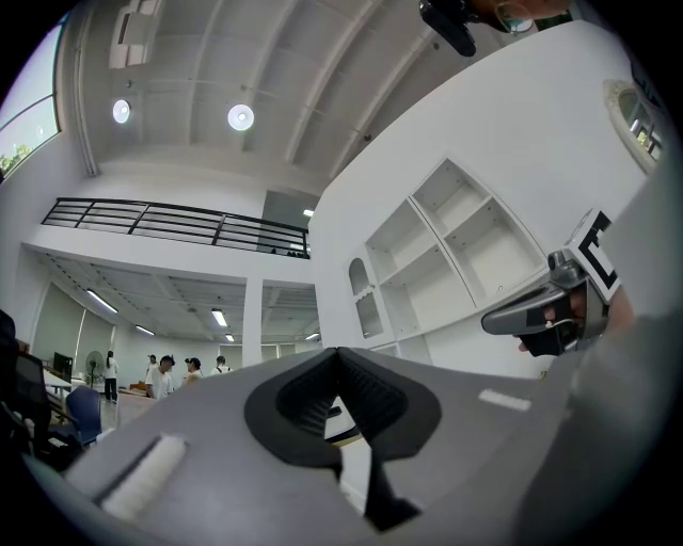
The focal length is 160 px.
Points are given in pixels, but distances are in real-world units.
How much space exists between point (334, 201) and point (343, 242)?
0.805 metres

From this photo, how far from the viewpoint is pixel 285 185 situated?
361.6 centimetres

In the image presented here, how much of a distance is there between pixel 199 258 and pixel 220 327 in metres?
3.415

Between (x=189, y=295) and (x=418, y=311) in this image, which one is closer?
(x=418, y=311)

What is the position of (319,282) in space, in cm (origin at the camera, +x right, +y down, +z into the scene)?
(-27.9, 16.6, 229.4)

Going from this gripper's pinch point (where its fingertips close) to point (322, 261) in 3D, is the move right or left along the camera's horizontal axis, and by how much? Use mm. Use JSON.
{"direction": "left", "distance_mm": 239}

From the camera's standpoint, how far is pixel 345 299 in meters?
1.653

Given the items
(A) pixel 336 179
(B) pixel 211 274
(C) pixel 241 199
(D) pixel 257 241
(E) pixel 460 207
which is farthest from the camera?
(C) pixel 241 199

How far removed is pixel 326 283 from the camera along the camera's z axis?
6.935 feet

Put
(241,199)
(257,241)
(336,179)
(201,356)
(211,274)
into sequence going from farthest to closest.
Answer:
(201,356) → (241,199) → (257,241) → (336,179) → (211,274)

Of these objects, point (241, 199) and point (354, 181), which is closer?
point (354, 181)

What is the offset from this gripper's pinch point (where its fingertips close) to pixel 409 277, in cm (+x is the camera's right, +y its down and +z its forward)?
(39.8, -1.1, 77.5)

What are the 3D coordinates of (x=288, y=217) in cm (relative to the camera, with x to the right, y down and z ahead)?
(-150.6, -160.9, 457.6)

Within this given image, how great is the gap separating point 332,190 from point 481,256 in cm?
228.8

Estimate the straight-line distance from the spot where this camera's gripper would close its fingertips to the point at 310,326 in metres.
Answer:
5.398

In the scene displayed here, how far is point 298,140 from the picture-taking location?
371.8 cm

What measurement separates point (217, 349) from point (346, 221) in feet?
19.919

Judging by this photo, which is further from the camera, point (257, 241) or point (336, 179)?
point (257, 241)

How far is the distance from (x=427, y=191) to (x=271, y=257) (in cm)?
212.4

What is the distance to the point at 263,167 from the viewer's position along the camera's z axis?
3566 mm

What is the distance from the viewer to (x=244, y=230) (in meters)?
2.570

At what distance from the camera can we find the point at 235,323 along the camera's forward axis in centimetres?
385.2

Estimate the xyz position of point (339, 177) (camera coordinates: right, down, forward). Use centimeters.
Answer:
(1.4, -140.5, 222.9)

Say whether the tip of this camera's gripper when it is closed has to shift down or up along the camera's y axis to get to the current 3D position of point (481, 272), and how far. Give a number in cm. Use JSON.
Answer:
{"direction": "up", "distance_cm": 4.4}

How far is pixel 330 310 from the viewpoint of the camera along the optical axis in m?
1.895

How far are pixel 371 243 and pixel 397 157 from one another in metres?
0.913

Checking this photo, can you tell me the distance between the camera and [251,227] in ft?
8.472
